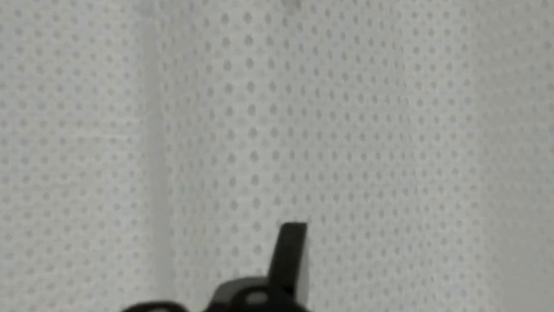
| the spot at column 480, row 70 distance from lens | 292 mm. |
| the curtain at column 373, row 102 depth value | 280 mm. |
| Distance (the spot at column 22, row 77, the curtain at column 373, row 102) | 188 mm. |
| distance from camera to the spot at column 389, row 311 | 271 mm. |
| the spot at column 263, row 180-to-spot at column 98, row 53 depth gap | 98 mm. |
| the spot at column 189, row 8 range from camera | 259 mm. |
